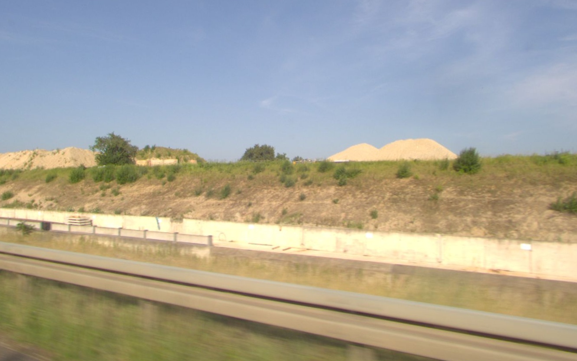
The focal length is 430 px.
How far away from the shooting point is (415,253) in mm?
29570

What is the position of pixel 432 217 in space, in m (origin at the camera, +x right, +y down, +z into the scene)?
(12.65, 3.15, 38.93)

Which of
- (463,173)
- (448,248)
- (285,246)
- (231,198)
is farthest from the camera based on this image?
(231,198)

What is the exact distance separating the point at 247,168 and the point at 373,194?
65.1 ft

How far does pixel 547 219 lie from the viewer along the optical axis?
35.3 m

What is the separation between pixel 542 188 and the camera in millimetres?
39603

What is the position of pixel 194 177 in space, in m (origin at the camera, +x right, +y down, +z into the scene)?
(-13.62, -0.49, 60.39)

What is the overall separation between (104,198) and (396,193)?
40926 mm

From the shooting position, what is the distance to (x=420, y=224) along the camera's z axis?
126 feet

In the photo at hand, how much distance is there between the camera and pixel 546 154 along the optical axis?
45.7 m

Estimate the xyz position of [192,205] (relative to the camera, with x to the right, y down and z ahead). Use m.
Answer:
(-11.94, 2.98, 51.74)

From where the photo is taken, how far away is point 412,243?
97.2ft

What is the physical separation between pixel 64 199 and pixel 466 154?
55875 mm

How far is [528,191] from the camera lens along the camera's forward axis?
39.6 meters

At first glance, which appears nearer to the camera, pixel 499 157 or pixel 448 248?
pixel 448 248

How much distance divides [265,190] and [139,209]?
55.6 ft

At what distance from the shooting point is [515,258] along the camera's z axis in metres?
26.9

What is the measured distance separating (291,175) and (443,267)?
28125mm

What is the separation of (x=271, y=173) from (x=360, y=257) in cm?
2678

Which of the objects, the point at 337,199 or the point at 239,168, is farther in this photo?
the point at 239,168

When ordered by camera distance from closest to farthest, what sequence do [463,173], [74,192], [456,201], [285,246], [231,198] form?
[285,246]
[456,201]
[463,173]
[231,198]
[74,192]

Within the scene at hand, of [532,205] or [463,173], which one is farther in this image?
[463,173]

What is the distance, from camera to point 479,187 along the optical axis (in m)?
41.9
